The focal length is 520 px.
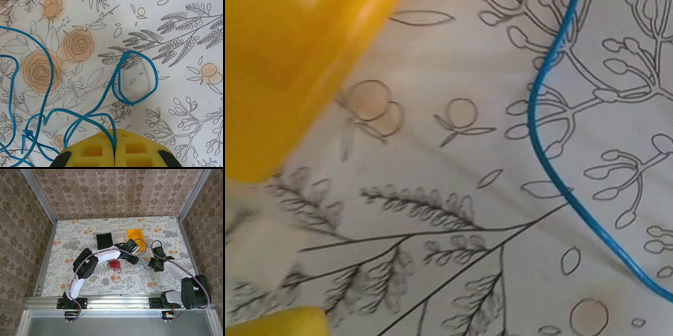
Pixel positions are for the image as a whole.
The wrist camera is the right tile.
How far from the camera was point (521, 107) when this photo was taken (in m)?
0.116

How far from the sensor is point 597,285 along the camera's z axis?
117mm

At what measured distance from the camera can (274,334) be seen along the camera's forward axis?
0.280 ft

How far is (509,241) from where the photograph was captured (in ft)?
0.384

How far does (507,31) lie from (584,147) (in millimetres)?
32

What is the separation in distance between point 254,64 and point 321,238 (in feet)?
0.162

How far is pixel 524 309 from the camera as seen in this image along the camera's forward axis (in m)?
0.117

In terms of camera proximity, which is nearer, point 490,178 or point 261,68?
point 261,68

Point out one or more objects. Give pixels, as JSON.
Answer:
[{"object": "blue cable", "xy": [533, 106]}]

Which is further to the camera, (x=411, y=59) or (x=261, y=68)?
(x=411, y=59)

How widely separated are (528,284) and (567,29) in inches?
2.31

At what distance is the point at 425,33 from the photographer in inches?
4.57

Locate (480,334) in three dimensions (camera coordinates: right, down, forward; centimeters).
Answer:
(0.7, 3.7, 11.8)

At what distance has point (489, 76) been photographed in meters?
0.116

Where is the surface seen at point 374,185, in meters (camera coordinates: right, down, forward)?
(-0.016, 0.004, 0.117)

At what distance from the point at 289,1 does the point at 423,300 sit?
0.068 m

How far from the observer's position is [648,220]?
0.383 ft

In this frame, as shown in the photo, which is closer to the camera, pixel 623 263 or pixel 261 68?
pixel 261 68
